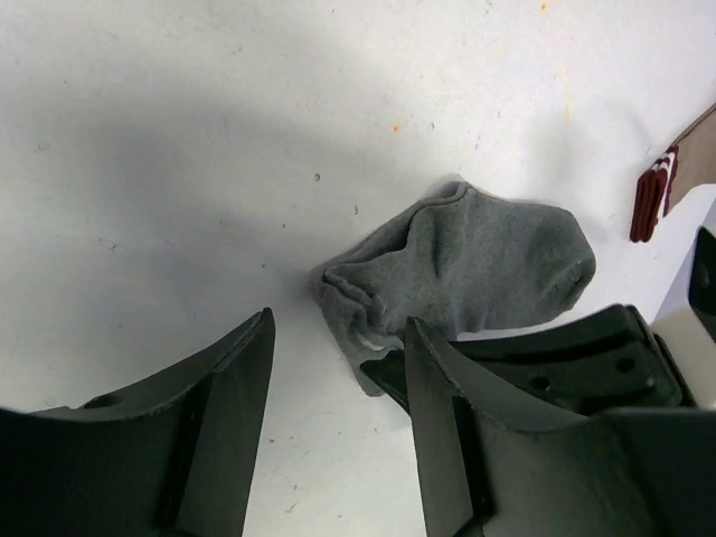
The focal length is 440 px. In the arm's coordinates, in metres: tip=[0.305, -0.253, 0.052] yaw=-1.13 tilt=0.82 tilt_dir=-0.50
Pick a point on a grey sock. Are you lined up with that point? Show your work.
Grey sock: at (480, 264)
Spot straight below the gripper: (276, 282)
Gap right in the picture ≈ 0.129 m
Gap up in the picture ≈ -0.025 m, after correcting for the viewing angle (in raw pixels, the point is above the landing spot)
Picture right, in the arm's axes = (cos(yaw), sin(yaw)) = (cos(-1.13), sin(-1.13)) = (0.427, -0.904)
Picture up, in the arm's axes = (-sin(yaw), cos(yaw)) = (0.904, 0.427)
Move = gap right · picture right + gap up · picture up = 0.129 · (0.427, -0.904) + (-0.025) · (0.904, 0.427) = (0.032, -0.127) m
Goal = tip + move = (0.305, -0.253) + (0.032, -0.127) = (0.337, -0.380) m
Distance to move = √(0.032² + (-0.127)²) = 0.131 m
Lined up (within 0.02 m)? 0.131 ≥ 0.02, so no
